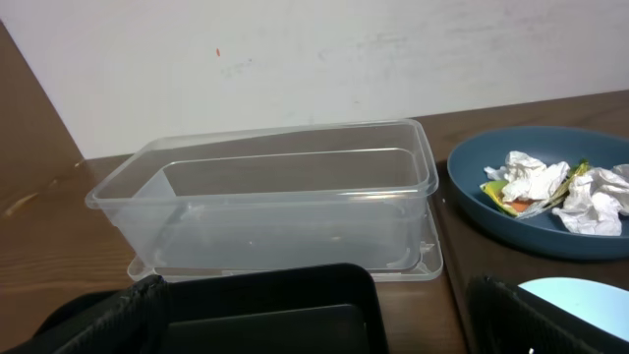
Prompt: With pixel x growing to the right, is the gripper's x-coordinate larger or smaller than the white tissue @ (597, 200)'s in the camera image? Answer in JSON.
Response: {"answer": "smaller"}

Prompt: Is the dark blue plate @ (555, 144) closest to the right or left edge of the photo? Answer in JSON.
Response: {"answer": "right"}

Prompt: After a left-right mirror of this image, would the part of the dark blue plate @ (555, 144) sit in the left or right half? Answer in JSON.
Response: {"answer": "left"}

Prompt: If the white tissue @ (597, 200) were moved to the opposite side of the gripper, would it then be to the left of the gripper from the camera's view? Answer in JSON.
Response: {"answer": "yes"}

